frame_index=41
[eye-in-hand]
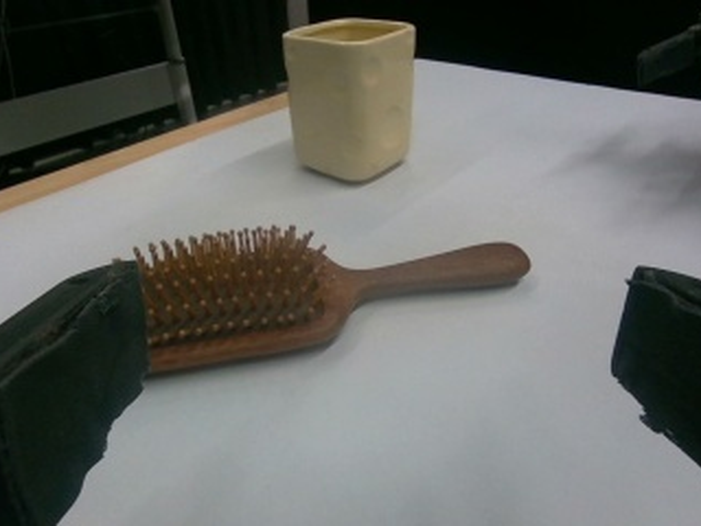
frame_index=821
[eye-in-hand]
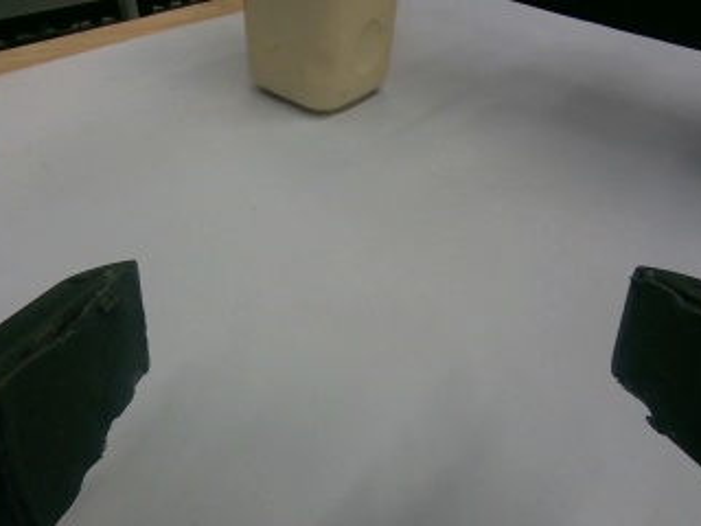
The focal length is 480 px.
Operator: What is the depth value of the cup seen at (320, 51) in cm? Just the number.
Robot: 29.1
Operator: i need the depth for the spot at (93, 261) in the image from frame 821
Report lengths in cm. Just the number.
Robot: 21.1
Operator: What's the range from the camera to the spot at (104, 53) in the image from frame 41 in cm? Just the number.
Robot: 170.3
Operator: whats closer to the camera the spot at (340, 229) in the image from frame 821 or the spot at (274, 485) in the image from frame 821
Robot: spot at (274, 485) in the image from frame 821
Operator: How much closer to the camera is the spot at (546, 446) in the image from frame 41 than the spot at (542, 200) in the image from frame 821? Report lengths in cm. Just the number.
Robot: 7.8
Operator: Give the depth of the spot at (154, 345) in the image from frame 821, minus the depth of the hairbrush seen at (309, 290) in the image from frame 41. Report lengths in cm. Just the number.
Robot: -6.4
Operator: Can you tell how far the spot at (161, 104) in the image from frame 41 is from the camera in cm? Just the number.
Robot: 180.8
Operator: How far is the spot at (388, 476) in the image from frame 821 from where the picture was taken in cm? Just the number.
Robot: 15.6
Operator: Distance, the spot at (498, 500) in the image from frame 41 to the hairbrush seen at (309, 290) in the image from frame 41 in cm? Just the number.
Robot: 12.6
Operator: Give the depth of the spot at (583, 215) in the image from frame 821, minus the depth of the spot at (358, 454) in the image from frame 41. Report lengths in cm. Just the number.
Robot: 7.2
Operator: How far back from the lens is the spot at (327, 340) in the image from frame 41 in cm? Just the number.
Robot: 24.9
